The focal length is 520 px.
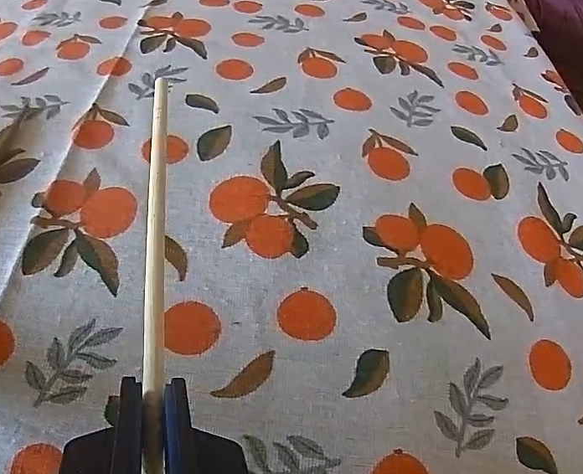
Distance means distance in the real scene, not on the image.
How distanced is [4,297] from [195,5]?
25.3cm

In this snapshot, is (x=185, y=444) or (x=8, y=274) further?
(x=8, y=274)

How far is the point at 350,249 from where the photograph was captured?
205mm

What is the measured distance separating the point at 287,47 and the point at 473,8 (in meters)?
0.200

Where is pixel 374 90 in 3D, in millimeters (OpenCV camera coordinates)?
(49, -82, 282)

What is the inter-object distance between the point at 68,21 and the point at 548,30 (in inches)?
26.36

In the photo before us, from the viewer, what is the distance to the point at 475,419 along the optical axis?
0.540 ft

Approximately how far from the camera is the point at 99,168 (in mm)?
218

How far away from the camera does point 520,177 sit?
9.88 inches

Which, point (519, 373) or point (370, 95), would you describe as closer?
point (519, 373)

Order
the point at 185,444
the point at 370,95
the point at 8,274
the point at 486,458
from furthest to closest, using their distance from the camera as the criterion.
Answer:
1. the point at 370,95
2. the point at 8,274
3. the point at 486,458
4. the point at 185,444

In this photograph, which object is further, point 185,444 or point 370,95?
point 370,95

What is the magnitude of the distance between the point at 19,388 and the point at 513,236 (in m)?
0.212

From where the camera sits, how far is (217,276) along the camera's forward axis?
18.9 cm

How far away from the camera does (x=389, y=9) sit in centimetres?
36.0

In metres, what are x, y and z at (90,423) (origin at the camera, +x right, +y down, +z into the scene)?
(-0.061, 0.059, 0.146)

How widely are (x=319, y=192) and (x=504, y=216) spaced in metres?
0.090

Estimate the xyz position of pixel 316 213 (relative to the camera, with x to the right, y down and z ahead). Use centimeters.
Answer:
(1.0, -1.0, 21.5)

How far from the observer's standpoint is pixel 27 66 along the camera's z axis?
271mm

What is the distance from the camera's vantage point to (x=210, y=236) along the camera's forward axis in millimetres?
200

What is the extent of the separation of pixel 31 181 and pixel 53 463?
0.429 feet

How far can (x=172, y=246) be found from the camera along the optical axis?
19.5 centimetres

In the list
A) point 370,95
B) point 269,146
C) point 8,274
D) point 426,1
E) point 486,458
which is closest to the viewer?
point 486,458
